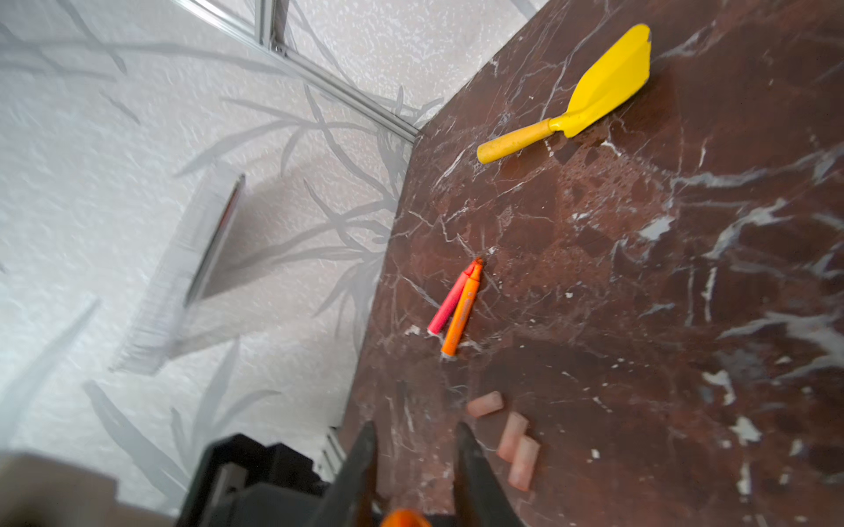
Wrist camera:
What vertical correction in the tool frame aligns the tool tip with the yellow toy shovel?
10.8cm up

Is 70cm more than the distance from the fingertips to the orange pen @ column 470, row 291?
Yes

How far ahead of the fingertips is the yellow toy shovel, measured along the gripper's pointing direction?
25.2cm

What side-to-side motion aligns the claw with the yellow toy shovel?
19.1cm to the right

